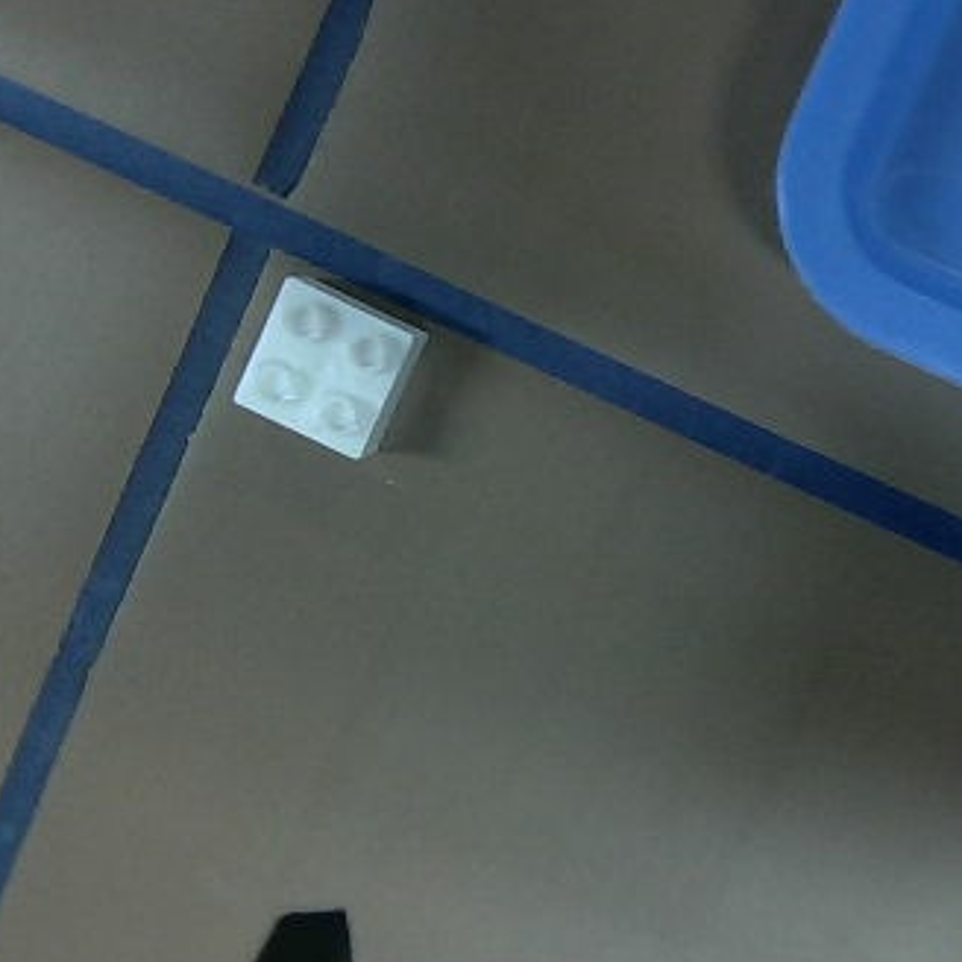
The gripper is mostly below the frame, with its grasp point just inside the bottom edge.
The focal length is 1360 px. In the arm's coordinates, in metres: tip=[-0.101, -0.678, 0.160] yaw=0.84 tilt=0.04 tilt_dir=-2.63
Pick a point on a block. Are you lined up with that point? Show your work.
Block: at (332, 365)
Spot straight below the gripper: (745, 620)
Error right in the picture ≈ -0.093 m
Error up in the picture ≈ 0.062 m
Picture right, in the arm's axes = (cos(yaw), sin(yaw)) = (cos(0.84), sin(0.84)) = (0.667, 0.745)
Picture up, in the arm's axes = (-sin(yaw), cos(yaw)) = (-0.745, 0.667)
Move = error right × picture right + error up × picture up = -0.093 × (0.667, 0.745) + 0.062 × (-0.745, 0.667) = (-0.108, -0.028) m
New position = tip + move = (-0.101, -0.678) + (-0.108, -0.028) = (-0.209, -0.706) m
Length of the move = √((-0.108)² + (-0.028)²) = 0.112 m
Lined up (within 0.02 m)? 0.112 ≥ 0.02, so no
